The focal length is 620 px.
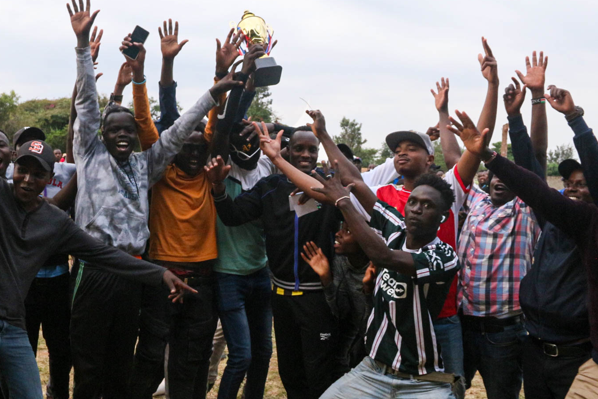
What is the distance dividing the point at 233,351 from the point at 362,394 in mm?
1531

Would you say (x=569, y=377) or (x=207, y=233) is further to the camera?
(x=207, y=233)

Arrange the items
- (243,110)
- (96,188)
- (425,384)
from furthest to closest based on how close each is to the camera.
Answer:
1. (243,110)
2. (96,188)
3. (425,384)

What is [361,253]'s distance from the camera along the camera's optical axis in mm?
4614

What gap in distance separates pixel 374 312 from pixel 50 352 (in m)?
2.82

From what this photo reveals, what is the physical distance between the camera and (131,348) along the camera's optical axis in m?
4.59

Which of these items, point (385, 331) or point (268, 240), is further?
point (268, 240)

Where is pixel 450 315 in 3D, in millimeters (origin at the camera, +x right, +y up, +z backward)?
(1059, -815, -4439)

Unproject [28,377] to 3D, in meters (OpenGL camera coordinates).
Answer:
(-1.65, -1.09, -3.71)

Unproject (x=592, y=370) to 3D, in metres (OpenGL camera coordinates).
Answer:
(1.71, -0.99, -3.74)

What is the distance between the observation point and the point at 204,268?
198 inches

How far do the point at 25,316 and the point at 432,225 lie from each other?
9.94 ft

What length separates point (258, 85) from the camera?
5582 mm

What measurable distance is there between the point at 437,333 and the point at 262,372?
5.72ft

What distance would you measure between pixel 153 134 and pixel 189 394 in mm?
2120

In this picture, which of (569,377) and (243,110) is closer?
(569,377)

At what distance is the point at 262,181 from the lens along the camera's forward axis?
5.19 m

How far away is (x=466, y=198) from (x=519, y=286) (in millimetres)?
791

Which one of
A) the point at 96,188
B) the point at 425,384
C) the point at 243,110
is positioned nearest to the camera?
the point at 425,384

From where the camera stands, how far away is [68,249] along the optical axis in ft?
13.5

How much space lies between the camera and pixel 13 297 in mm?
3714

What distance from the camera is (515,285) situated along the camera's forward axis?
14.4ft

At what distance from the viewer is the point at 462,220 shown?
530 centimetres
